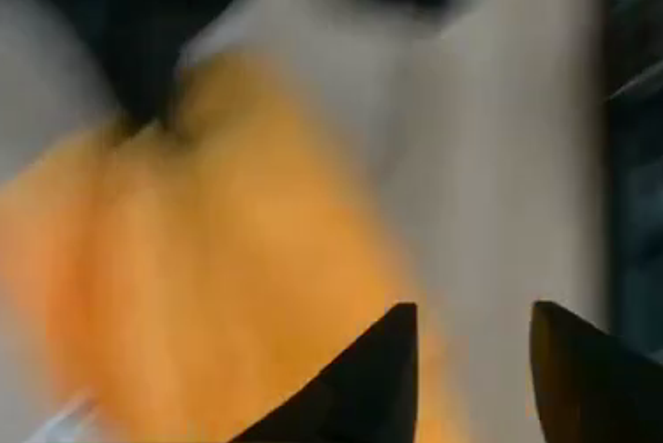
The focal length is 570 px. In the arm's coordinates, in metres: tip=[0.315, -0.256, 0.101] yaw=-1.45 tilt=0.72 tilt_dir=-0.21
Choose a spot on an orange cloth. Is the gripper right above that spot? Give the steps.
Orange cloth: at (191, 263)
Where the gripper would land: (369, 378)
Gap right in the picture: about -0.064 m
Gap up in the picture: about 0.038 m
Picture right, in the arm's axes = (cos(yaw), sin(yaw)) = (cos(-1.45), sin(-1.45)) = (0.121, -0.993)
Picture up, in the arm's axes = (-sin(yaw), cos(yaw)) = (0.993, 0.121)
Move = gap right * picture right + gap up * picture up = -0.064 * (0.121, -0.993) + 0.038 * (0.993, 0.121) = (0.030, 0.068) m
New position = tip + move = (0.315, -0.256) + (0.030, 0.068) = (0.345, -0.188) m
Distance to move = sqrt(0.030^2 + 0.068^2) = 0.074 m
Lined up (within 0.02 m)? 0.074 >= 0.02, so no
